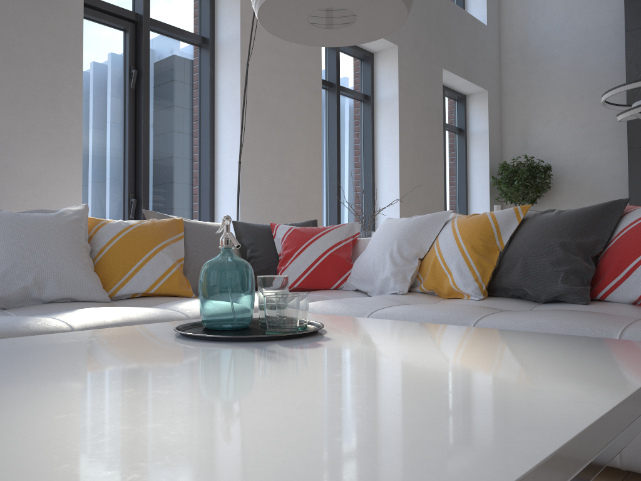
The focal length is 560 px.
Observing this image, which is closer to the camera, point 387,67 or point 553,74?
point 387,67

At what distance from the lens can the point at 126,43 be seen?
14.0ft

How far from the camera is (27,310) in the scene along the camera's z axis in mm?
2032

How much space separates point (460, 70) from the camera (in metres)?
7.37

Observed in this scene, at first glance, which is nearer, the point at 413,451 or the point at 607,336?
the point at 413,451

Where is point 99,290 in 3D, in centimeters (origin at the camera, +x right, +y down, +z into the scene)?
(-91, 21, 230)

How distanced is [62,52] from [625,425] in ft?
12.1

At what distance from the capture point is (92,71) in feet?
13.4

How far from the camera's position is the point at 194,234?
2830 mm

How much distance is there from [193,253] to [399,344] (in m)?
1.90

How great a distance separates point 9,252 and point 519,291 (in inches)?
79.3

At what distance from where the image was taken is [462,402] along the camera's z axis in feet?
2.04

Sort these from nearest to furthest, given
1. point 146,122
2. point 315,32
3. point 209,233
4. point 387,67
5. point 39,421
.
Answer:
point 39,421 < point 315,32 < point 209,233 < point 146,122 < point 387,67

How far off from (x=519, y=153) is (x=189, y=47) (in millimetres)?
5279

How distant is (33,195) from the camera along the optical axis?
10.8ft

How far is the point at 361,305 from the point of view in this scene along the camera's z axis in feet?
6.98

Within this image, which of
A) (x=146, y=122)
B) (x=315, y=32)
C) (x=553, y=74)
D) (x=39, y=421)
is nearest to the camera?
(x=39, y=421)

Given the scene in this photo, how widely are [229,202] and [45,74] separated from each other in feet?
5.49

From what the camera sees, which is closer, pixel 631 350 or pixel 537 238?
pixel 631 350

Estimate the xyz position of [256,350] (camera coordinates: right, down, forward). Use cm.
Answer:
(-11, 19, 98)

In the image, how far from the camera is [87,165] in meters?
4.04

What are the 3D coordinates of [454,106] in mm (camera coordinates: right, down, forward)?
(1971, -1971, 8187)

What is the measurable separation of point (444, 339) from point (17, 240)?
1.80 metres
